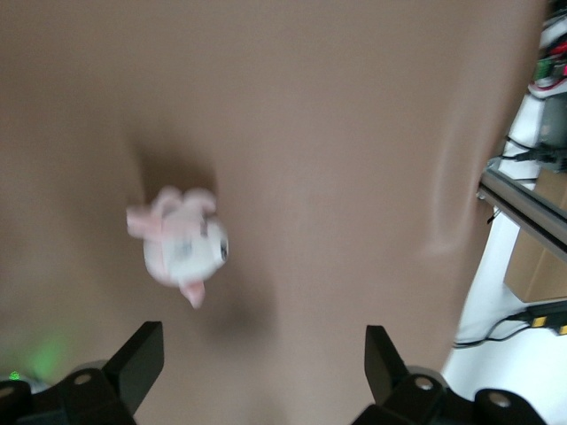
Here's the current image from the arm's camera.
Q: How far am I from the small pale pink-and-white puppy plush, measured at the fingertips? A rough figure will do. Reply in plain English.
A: The gap between the jaw tips and the small pale pink-and-white puppy plush is about 38 centimeters.
